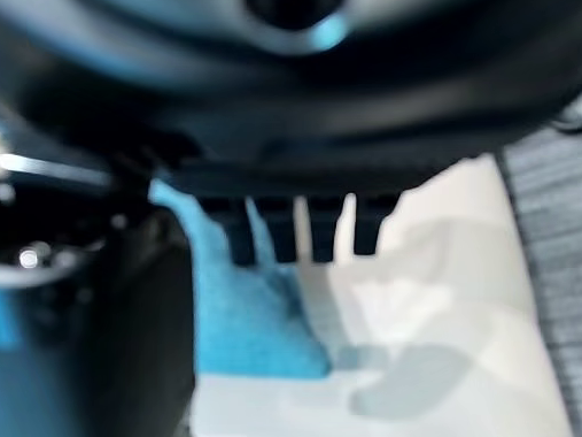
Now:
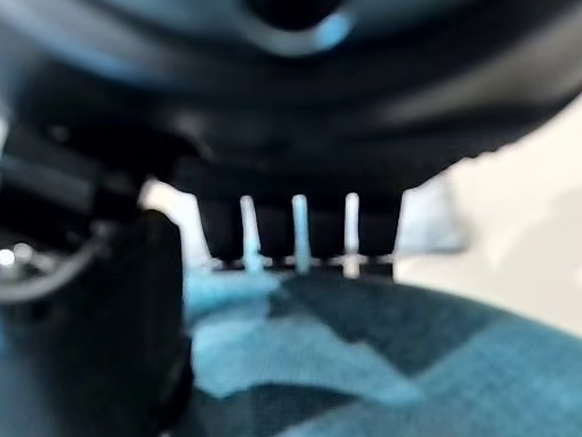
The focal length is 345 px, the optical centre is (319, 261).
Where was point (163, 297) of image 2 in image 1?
on the gripper
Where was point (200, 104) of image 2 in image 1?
on the gripper
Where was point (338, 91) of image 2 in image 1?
on the gripper
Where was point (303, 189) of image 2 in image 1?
on the gripper
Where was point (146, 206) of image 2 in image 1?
on the gripper
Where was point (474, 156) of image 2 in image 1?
on the gripper
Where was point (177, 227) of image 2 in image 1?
on the gripper
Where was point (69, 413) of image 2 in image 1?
on the gripper
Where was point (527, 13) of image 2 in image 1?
on the gripper
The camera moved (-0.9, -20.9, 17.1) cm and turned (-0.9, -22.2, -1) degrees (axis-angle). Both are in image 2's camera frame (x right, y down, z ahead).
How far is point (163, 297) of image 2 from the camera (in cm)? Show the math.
Match in image 1: it moves with the camera, so can't triangulate
Depth ~ 6.5 cm
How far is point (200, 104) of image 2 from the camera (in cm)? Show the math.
Match in image 1: it moves with the camera, so can't triangulate
Depth ~ 4.8 cm
